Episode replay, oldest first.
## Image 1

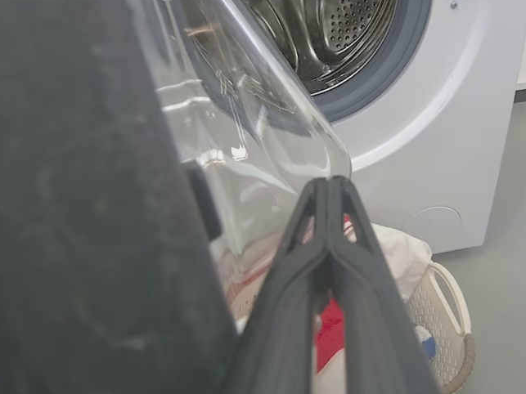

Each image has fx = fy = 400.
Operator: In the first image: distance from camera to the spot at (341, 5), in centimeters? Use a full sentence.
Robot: The distance between the camera and the spot at (341, 5) comes out to 81.2cm.
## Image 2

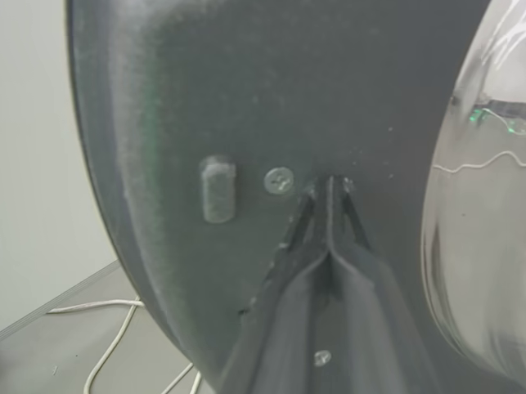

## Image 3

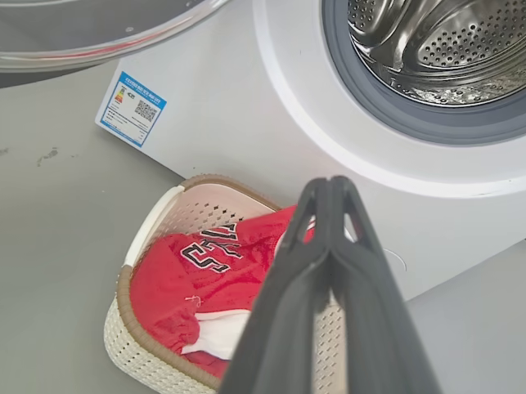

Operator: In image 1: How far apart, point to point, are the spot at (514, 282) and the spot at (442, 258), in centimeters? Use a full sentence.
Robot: The vector from the spot at (514, 282) to the spot at (442, 258) has a length of 13.1cm.
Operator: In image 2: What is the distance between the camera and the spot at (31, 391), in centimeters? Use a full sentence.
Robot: From the lens, the spot at (31, 391) is about 72.6cm away.
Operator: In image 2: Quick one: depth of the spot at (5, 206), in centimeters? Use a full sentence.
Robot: The picture puts the spot at (5, 206) at a depth of 66.8cm.
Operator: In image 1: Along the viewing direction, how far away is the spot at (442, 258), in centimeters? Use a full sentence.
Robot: Along the camera's viewing axis, the spot at (442, 258) is 71.5cm out.
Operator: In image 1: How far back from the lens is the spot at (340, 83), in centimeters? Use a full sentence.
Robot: The spot at (340, 83) has a depth from the camera of 54.5cm.
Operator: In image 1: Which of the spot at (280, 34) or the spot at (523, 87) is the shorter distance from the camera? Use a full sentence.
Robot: From the camera's viewpoint, the closer of the spot at (280, 34) and the spot at (523, 87) is the spot at (280, 34).
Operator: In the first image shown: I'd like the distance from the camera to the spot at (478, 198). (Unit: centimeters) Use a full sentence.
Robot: The picture puts the spot at (478, 198) at a depth of 61.5cm.
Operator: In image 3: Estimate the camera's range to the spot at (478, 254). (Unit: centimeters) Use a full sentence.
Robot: Seen from the camera, the spot at (478, 254) lies at a depth of 59.1cm.
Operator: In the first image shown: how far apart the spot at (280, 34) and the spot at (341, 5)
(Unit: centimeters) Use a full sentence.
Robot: In the real scene, the spot at (280, 34) and the spot at (341, 5) are separated by 14.5cm, point to point.
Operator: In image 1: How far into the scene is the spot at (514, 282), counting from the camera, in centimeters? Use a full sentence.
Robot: The estimated depth of the spot at (514, 282) from the camera is 64.3cm.
